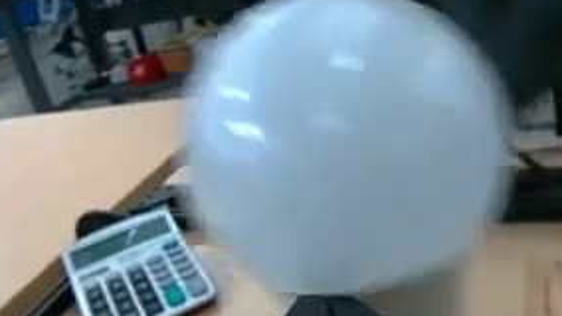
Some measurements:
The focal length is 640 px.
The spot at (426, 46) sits 12.0 centimeters from the camera.
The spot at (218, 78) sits 12.4 centimeters from the camera.
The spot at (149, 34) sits 353.0 centimeters from the camera.
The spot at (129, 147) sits 105.9 centimeters from the camera.
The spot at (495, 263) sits 54.4 centimeters from the camera.
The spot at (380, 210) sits 11.3 centimeters from the camera.
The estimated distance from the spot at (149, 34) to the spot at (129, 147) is 259.6 centimeters.
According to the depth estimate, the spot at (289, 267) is 11.3 centimeters from the camera.
